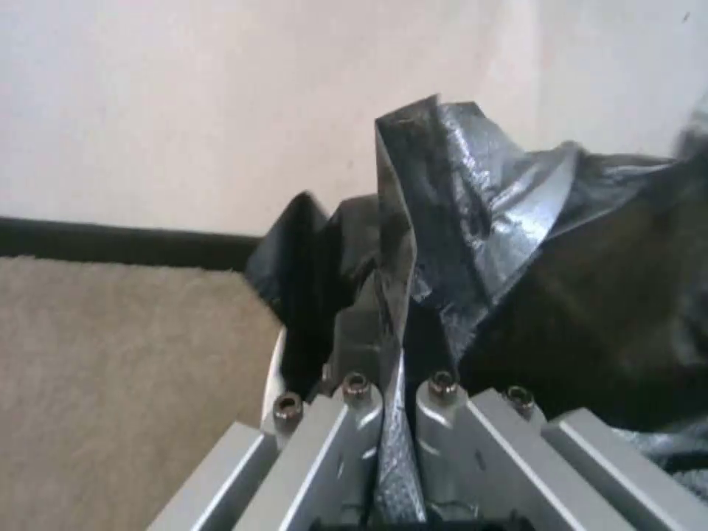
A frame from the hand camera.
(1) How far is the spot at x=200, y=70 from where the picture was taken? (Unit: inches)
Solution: 15.4
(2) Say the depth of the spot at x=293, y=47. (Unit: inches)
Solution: 15.3
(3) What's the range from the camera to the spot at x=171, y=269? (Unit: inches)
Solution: 21.6
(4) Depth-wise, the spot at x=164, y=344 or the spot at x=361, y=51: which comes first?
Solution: spot at x=361, y=51
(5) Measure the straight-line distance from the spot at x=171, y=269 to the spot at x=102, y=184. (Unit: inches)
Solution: 5.0
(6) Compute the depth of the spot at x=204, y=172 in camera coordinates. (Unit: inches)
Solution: 18.4
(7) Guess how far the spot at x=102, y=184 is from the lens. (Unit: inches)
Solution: 18.3
